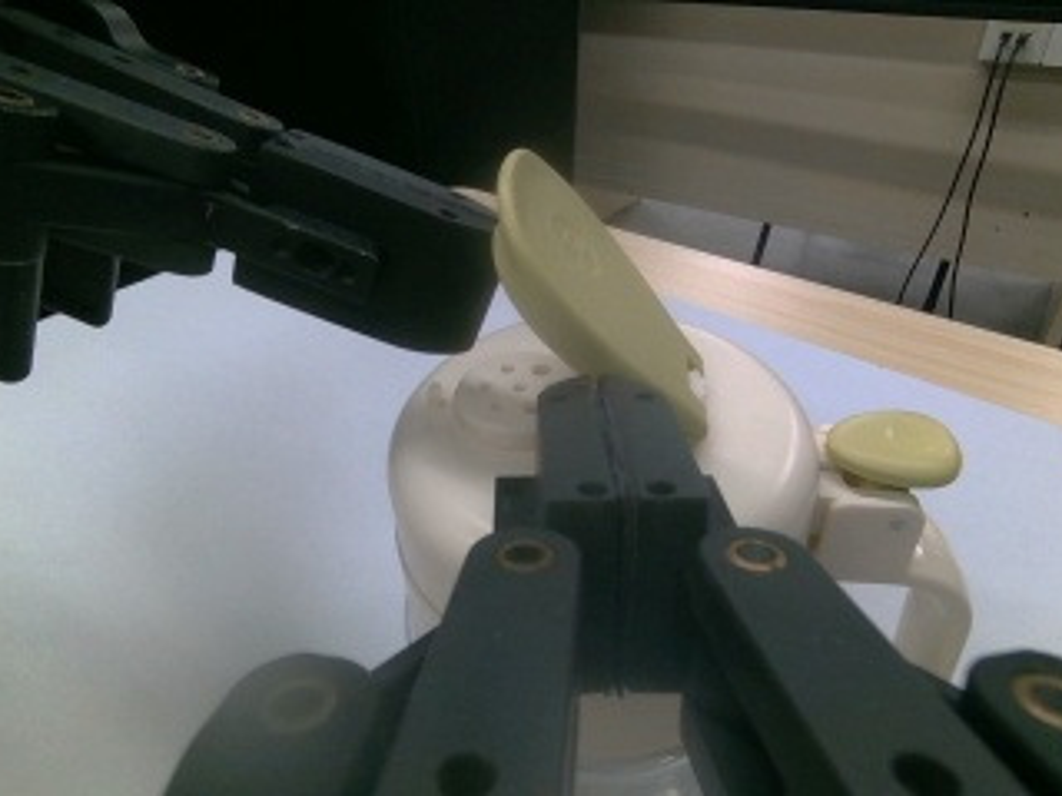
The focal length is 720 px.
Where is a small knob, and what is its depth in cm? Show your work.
Pixel: (894, 449)
Endpoints: (828, 451), (960, 451)
Apparent size = 960 - 828 = 132 px
Real size: about 2.1 cm
Distance from the camera = focal length * real size / apparent size = 720 * 2.1 / 132 = 11.5 cm
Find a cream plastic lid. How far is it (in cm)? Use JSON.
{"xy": [585, 303], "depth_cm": 10.4}
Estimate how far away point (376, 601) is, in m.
0.24
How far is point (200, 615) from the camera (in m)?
0.24
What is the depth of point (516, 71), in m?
1.13
